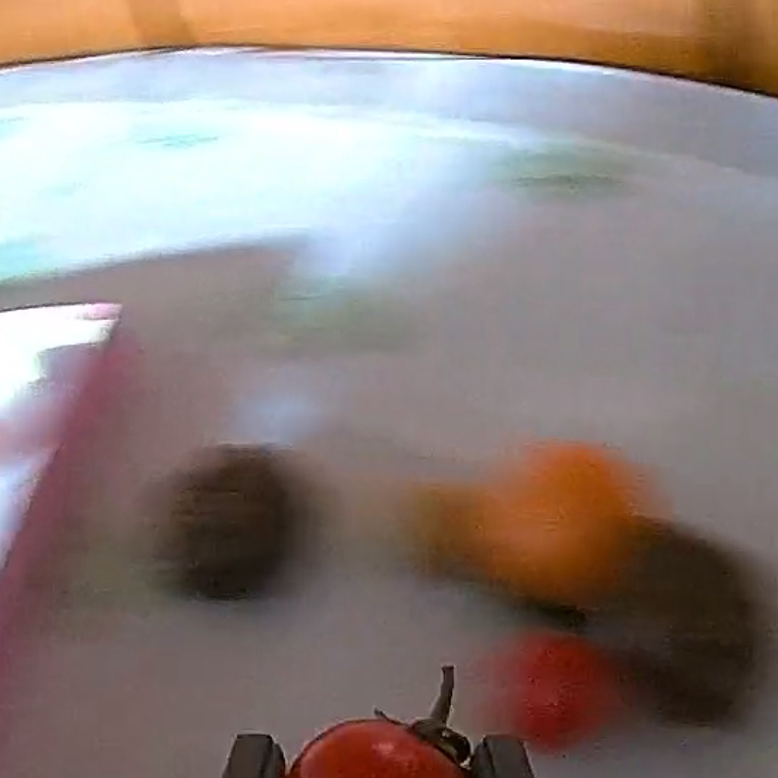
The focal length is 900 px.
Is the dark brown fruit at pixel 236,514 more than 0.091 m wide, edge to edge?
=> no
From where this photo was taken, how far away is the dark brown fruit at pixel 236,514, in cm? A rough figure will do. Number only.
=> 23
